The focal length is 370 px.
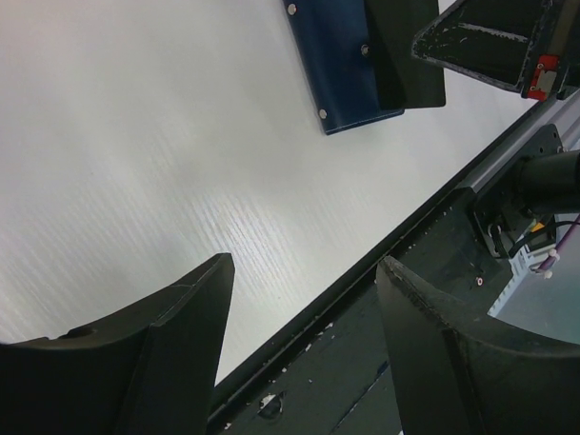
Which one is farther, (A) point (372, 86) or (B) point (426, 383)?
(A) point (372, 86)

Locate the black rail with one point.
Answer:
(371,304)

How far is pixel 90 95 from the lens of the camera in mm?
197

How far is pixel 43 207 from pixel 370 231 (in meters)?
0.217

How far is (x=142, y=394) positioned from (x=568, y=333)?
550 mm

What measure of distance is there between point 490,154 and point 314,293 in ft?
0.850

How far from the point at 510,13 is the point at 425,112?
0.151m

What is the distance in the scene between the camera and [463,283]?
0.344 metres

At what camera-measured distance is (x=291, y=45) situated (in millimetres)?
261

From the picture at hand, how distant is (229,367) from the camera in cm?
23.2

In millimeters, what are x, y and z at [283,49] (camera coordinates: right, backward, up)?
(-5, -257, 117)

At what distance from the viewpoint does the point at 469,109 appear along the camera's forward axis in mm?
365

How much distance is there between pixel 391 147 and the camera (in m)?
0.309

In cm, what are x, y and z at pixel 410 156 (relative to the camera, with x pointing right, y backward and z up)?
(10.5, -32.0, 5.3)

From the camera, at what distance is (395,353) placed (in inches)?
4.69

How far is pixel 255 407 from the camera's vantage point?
0.239 m

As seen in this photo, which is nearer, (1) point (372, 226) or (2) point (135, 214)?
(2) point (135, 214)

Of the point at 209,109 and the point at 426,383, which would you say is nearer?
the point at 426,383
